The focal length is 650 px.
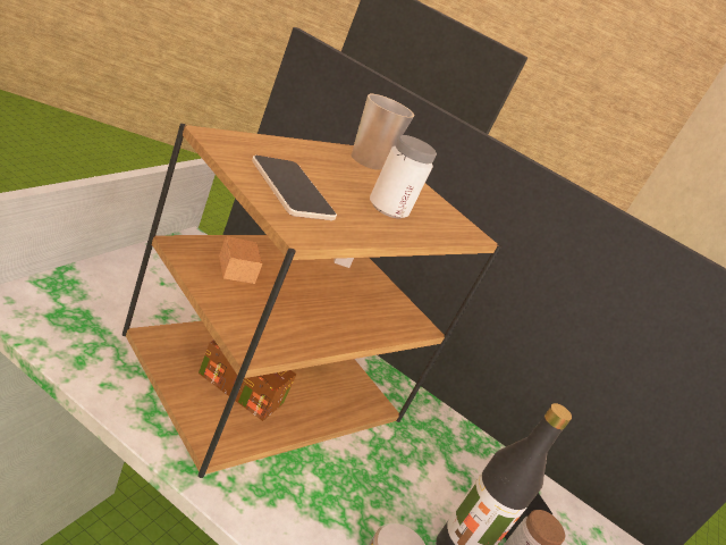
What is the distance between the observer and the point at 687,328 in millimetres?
1184

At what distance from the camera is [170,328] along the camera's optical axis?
1.132 m

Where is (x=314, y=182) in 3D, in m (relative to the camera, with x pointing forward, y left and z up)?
(0.931, 0.069, 0.129)

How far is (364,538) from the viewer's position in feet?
3.089

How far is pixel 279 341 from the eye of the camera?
90.8 cm

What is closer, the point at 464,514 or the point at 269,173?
the point at 269,173

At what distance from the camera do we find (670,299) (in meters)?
1.184

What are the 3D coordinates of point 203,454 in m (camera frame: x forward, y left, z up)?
(0.935, 0.229, -0.261)

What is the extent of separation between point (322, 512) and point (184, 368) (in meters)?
0.324

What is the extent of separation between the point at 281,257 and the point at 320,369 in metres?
0.235

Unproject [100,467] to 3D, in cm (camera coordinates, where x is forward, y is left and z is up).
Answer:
(175.4, 70.7, -52.4)

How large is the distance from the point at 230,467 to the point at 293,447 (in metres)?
0.111

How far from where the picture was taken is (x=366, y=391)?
120.3 centimetres

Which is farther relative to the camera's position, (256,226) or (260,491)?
(256,226)

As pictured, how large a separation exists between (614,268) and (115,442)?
2.971 feet

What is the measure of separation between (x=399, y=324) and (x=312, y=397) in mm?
206

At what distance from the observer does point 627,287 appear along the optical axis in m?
1.214

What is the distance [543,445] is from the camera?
0.862 meters

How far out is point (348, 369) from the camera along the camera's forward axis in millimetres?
1236

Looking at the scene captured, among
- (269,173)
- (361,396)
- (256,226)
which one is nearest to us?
(269,173)

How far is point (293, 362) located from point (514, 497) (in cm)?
35.0

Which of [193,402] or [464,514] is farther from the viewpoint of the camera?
[193,402]

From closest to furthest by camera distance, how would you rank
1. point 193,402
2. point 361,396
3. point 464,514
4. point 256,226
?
1. point 464,514
2. point 193,402
3. point 361,396
4. point 256,226
